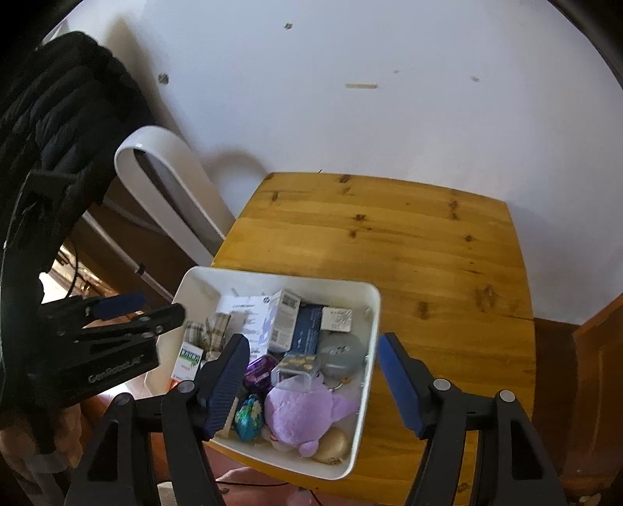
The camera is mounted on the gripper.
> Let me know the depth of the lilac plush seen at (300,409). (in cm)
23.9 centimeters
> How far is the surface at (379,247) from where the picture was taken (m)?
0.428 meters
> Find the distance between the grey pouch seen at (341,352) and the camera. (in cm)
30.7 centimeters
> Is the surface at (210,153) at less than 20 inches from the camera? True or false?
False
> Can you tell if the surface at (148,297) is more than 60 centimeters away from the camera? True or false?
True
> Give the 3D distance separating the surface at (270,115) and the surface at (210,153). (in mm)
250 millimeters
